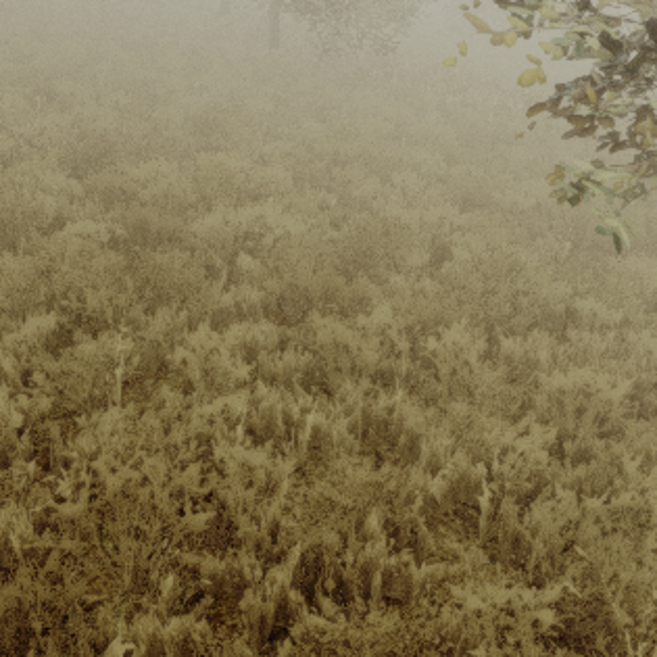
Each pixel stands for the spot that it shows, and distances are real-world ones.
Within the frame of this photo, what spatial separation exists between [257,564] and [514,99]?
44.5 ft

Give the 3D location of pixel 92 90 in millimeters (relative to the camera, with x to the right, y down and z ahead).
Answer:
(-4150, -4273, 11727)

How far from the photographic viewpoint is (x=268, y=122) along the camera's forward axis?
11526mm

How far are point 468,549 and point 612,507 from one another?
0.87 meters

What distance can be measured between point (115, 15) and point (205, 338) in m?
18.0

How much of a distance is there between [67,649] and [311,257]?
3504 mm

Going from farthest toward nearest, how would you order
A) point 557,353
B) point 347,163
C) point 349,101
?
point 349,101, point 347,163, point 557,353

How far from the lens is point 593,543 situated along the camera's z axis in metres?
3.47

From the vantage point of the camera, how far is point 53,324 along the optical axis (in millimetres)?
5230

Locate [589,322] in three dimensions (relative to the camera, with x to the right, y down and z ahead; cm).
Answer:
(250, -8, 624)

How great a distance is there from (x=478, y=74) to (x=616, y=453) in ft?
51.5

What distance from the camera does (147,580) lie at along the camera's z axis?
372 cm

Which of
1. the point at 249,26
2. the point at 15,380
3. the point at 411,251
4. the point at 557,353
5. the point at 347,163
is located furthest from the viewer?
the point at 249,26

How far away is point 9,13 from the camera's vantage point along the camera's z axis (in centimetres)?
1703

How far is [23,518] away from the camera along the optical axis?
3.72 meters

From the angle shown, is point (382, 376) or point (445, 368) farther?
point (382, 376)

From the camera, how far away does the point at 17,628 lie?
137 inches

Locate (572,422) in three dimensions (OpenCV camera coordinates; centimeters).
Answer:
(179, 65, 487)

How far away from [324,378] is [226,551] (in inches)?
57.9

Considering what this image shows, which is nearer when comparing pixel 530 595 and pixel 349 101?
pixel 530 595

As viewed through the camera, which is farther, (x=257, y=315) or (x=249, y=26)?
(x=249, y=26)

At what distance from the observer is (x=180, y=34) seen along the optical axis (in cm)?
1926

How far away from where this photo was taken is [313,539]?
3643 mm
